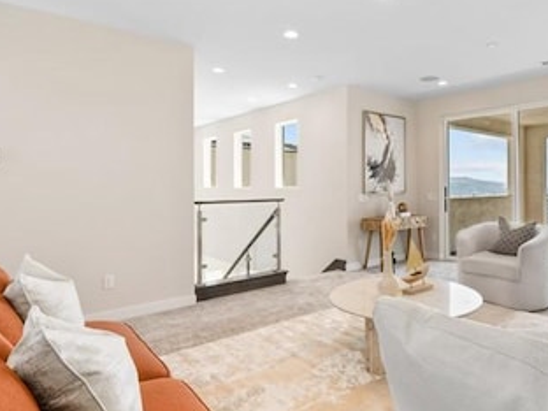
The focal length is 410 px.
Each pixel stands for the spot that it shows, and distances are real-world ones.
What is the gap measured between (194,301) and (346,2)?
3163mm

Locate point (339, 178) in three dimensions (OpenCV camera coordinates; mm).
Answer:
(992, -397, 5615)

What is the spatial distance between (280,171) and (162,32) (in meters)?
3.39

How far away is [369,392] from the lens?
92.1 inches

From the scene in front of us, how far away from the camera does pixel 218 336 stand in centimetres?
345

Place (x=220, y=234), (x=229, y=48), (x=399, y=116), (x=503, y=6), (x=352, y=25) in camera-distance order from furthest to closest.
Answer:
(x=399, y=116), (x=220, y=234), (x=229, y=48), (x=352, y=25), (x=503, y=6)

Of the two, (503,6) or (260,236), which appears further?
(260,236)

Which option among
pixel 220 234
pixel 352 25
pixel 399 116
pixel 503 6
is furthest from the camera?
pixel 399 116

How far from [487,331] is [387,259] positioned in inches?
85.7

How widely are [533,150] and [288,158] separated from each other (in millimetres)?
3792

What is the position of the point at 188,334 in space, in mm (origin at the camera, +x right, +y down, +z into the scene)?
(-594, 997, 3550)

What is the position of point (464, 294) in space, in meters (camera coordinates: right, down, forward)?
(1.37, 0.63, 2.72)

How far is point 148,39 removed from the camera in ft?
13.3

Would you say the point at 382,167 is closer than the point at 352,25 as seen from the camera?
No

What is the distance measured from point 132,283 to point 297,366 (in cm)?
196

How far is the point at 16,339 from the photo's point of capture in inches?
67.6

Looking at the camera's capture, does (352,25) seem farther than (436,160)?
No

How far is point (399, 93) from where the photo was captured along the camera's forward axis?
5.85 metres

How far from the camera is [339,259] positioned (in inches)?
224

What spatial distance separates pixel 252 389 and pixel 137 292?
76.4 inches

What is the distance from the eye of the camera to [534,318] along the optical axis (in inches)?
126

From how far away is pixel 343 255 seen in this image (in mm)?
5628

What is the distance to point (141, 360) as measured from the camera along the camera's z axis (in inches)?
77.7
